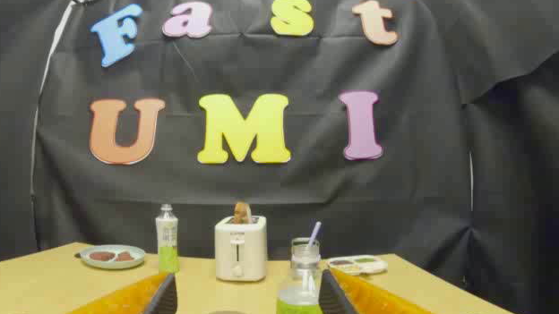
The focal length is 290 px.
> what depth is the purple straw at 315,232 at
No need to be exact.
80 cm
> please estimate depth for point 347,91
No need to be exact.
107 cm
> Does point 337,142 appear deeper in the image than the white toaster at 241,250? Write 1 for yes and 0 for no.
1
